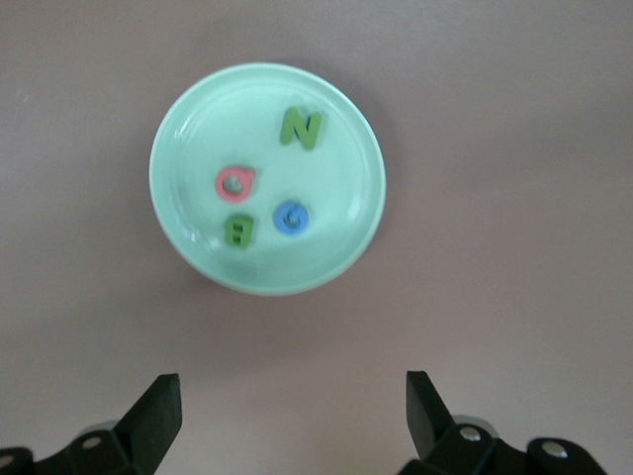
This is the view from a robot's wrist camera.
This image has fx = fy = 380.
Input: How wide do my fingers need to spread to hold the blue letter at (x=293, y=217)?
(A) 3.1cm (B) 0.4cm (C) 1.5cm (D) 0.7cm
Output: A
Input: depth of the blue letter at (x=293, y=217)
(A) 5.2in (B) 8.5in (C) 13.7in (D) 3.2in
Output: C
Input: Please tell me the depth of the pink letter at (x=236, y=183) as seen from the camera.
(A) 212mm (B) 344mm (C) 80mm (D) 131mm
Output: B
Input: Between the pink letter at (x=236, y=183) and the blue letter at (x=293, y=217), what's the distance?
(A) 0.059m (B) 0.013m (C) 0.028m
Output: A
